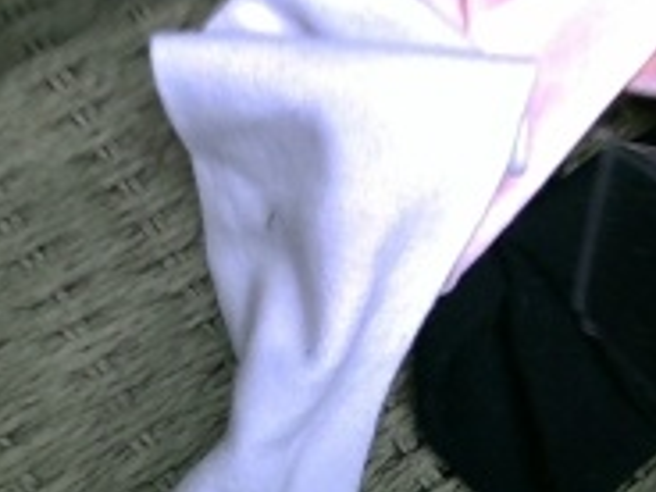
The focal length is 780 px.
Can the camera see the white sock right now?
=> Yes.
